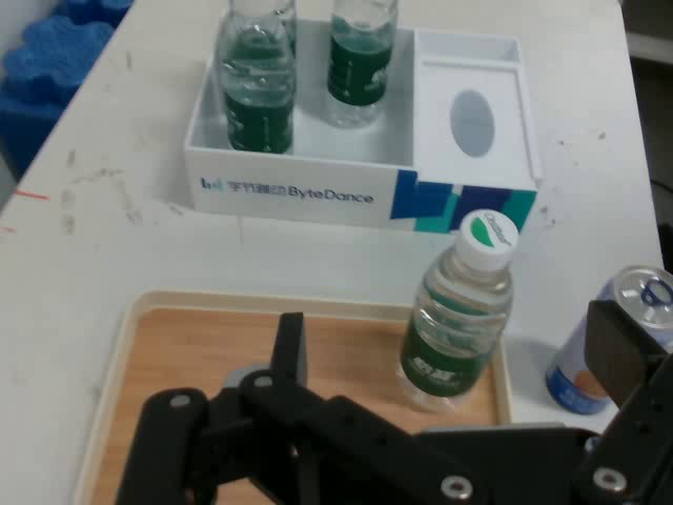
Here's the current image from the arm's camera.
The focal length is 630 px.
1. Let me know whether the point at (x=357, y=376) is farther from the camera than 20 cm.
Yes.
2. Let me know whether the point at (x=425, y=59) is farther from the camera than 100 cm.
No.
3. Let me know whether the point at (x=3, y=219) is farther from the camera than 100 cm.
No.
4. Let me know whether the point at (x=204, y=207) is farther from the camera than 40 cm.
Yes.
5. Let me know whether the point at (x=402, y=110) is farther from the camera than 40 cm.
Yes.
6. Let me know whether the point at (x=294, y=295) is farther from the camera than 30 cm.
Yes.
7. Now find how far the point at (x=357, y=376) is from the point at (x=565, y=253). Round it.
About 23 cm.
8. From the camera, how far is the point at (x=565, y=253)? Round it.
About 58 cm.
